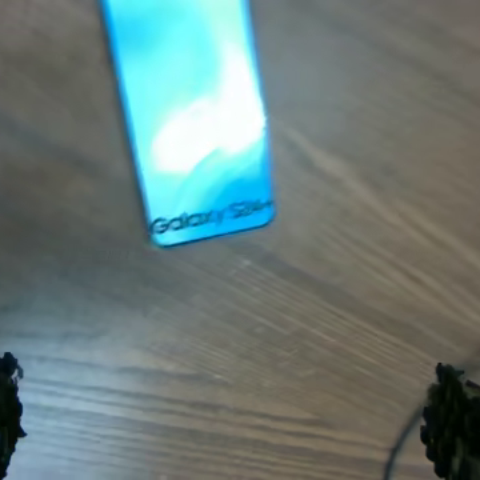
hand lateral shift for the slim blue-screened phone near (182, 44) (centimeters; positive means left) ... 2.4
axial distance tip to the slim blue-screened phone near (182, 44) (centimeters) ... 17.8
